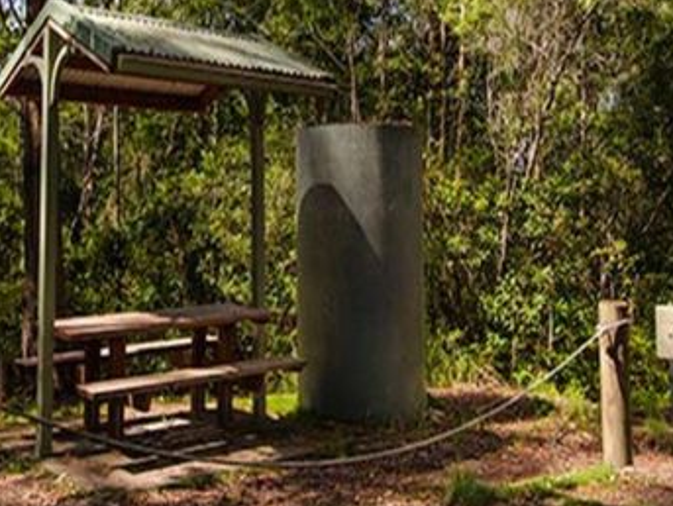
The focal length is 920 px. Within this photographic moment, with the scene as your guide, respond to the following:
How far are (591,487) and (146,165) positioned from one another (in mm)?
9594

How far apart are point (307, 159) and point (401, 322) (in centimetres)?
131

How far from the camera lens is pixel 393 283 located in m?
6.35

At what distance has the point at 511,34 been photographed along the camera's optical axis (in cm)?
989

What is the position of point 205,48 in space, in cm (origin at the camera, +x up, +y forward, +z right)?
(132, 578, -85)

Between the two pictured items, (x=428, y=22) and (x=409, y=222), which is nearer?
(x=409, y=222)

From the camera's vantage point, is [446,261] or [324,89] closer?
[324,89]

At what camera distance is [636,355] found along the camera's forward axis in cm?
846

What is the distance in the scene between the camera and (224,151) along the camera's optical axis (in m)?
10.3

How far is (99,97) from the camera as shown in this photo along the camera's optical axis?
6.59m

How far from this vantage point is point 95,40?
514 centimetres

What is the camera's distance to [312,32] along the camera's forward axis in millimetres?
15045

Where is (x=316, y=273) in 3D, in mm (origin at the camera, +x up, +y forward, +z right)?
(-134, 6522, -142)

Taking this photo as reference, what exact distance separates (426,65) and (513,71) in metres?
4.47

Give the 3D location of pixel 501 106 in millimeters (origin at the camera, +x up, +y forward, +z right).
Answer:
(1608, 10023, 1800)

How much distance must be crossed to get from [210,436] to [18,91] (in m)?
2.78

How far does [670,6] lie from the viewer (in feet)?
31.0

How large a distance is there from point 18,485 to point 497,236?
528 centimetres

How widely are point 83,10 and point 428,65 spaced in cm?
972

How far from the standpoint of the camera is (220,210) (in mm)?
9636

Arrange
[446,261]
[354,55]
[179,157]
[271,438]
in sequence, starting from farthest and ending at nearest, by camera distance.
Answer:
1. [354,55]
2. [179,157]
3. [446,261]
4. [271,438]

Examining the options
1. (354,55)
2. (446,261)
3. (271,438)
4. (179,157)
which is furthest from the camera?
(354,55)

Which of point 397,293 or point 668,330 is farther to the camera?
point 397,293
